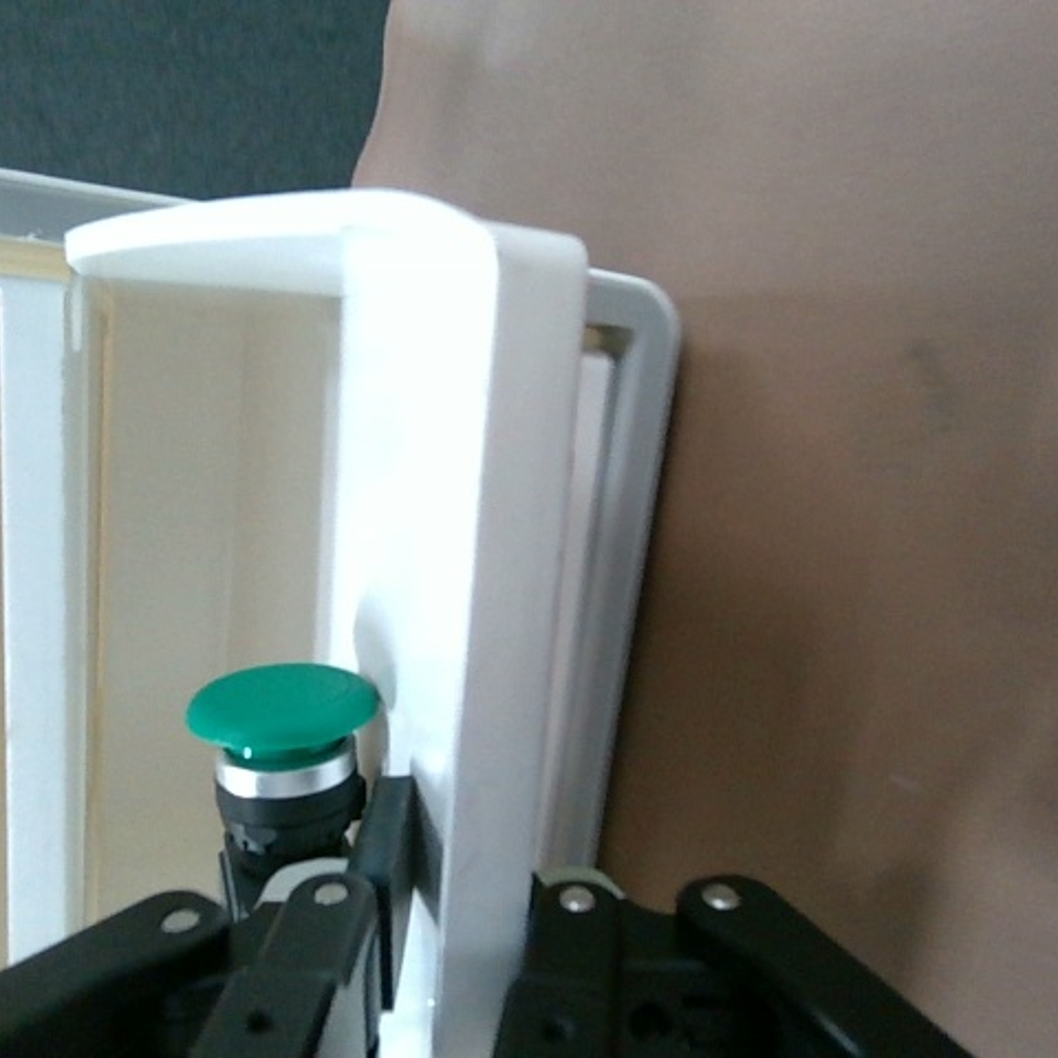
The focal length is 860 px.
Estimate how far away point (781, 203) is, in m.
0.199
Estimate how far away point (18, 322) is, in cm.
17.3
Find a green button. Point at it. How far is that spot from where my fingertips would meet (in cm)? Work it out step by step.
Where the fingertips would meet: pixel (433, 861), depth: about 16.4 cm
Green button: pixel (272, 715), depth: about 15.8 cm
Forward = object depth - fingertip depth = 15.8 - 16.4 = -0.6 cm
Right of the fingertips: about -3.0 cm
Down from the fingertips: about -2.9 cm
Straight-line distance = sqrt(forward^2 + right^2 + down^2) = sqrt((-0.6)^2 + (-3.0)^2 + (-2.9)^2) = 4.2 cm
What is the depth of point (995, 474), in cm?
14.7
